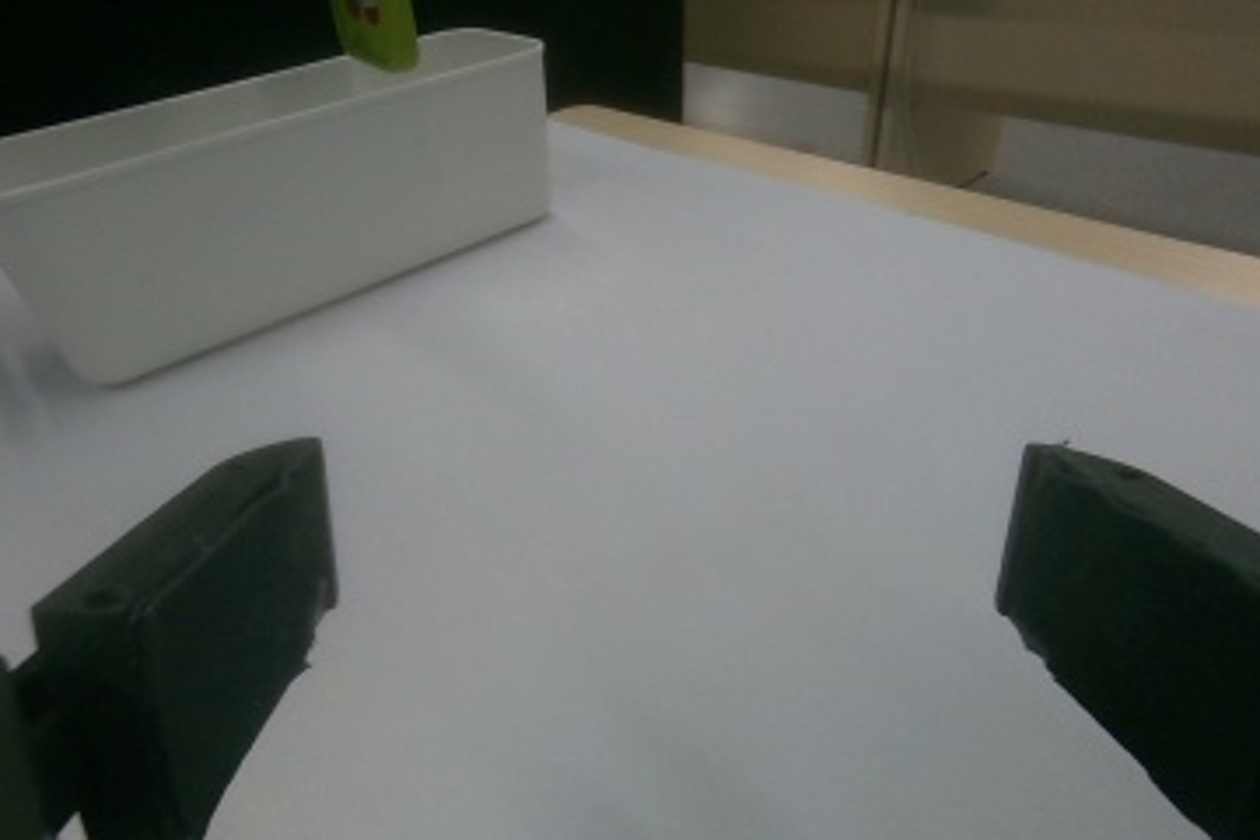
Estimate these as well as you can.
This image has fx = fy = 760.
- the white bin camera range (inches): 12.9
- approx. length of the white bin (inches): 10.2
